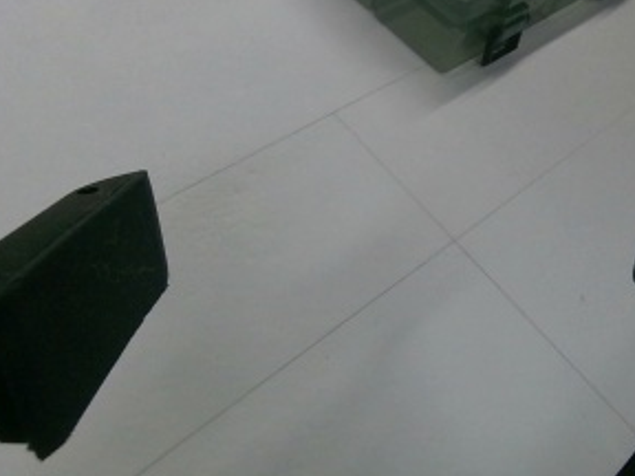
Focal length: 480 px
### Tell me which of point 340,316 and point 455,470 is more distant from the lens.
point 340,316

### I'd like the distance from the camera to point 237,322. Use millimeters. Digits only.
196

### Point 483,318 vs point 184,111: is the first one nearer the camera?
Yep

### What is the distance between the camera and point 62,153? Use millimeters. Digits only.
235

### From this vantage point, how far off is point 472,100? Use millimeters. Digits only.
257

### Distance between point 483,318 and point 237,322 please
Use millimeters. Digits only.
102

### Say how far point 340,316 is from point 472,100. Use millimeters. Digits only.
146

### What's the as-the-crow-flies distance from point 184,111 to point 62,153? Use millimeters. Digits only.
58

